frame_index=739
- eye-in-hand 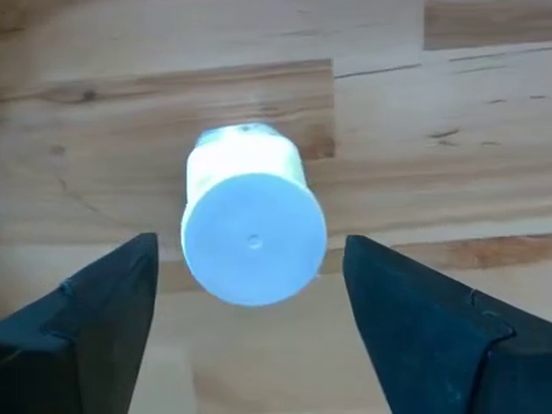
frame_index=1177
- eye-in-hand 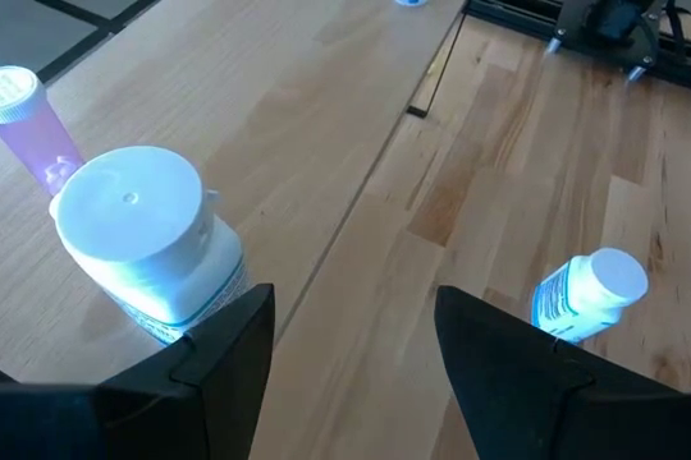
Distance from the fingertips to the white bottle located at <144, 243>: 5.9 cm.
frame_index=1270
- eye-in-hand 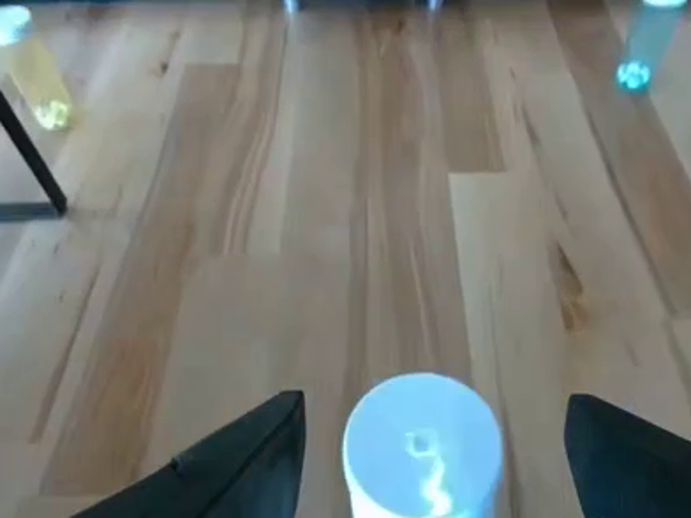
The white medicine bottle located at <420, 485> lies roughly 3.0 cm from the fingertips.
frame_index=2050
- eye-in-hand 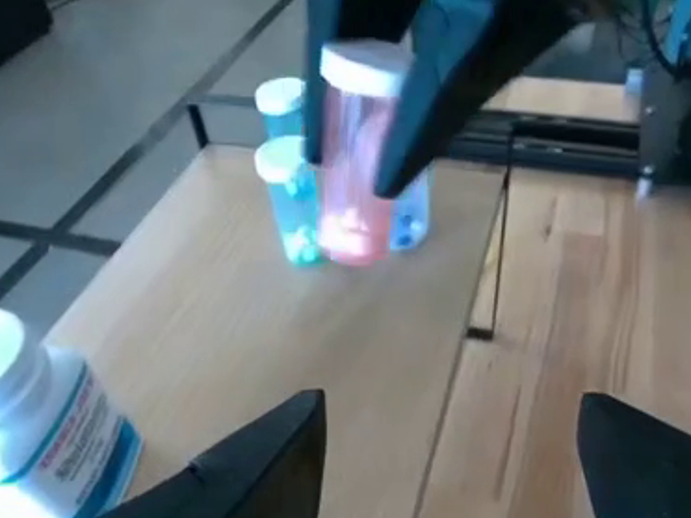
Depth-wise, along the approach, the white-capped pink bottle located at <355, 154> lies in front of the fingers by 7.5 cm.
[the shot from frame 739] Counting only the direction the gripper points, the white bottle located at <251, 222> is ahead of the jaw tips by 1.1 cm.
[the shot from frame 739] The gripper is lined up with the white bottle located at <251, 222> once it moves 0.2 cm to the left and 0.4 cm up.
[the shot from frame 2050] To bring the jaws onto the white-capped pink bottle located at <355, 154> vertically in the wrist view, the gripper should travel 4.1 cm up.
